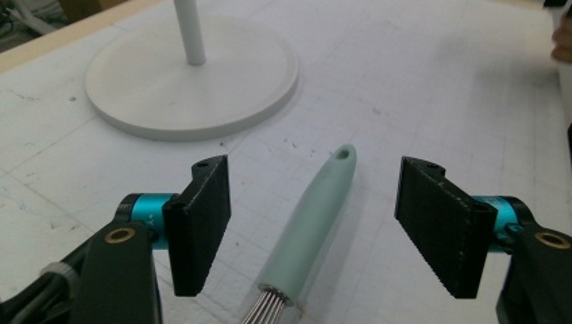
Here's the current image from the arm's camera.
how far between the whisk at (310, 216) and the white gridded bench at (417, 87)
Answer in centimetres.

21.6

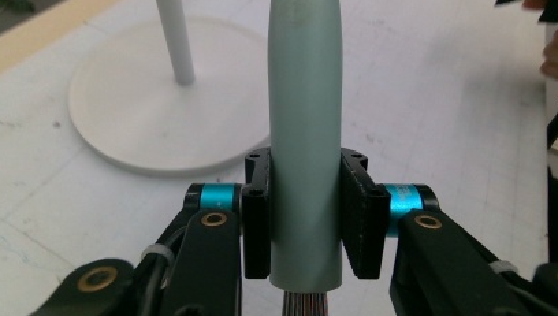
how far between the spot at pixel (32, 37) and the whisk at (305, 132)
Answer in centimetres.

40.6

